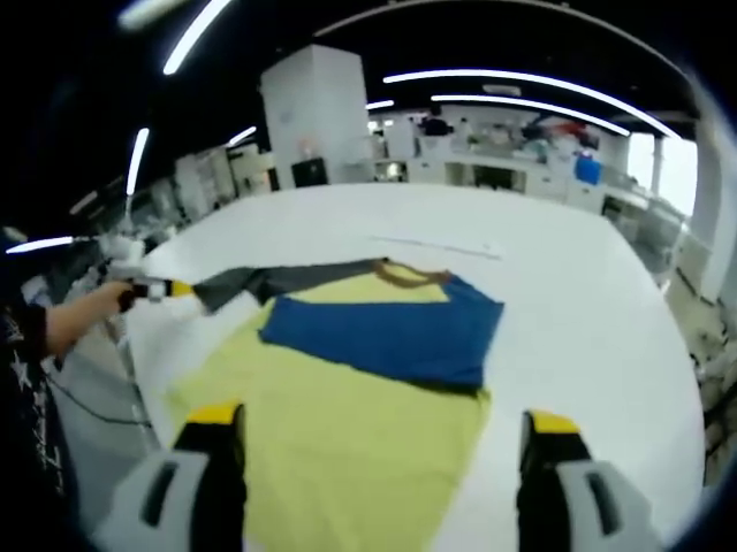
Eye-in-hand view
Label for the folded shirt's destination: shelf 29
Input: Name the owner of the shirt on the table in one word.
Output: Unknown
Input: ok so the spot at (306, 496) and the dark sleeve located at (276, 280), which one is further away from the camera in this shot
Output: The dark sleeve located at (276, 280).
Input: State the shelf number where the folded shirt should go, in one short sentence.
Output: The folded shirt should go on shelf 29.
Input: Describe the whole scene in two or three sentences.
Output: A long-sleeved shirt with a yellow-green body lies on a large white table in a big indoor workspace, with one blue sleeve folded across it. Gripper jaws with yellow tips show at the bottom, and a person's arm reaches in from the left. Cluttered work surfaces and long ceiling lights fill the background.
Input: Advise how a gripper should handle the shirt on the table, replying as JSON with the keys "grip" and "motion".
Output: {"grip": "pinch the fabric gently near an edge", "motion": "lift slowly and lay it down flat to avoid wrinkles"}
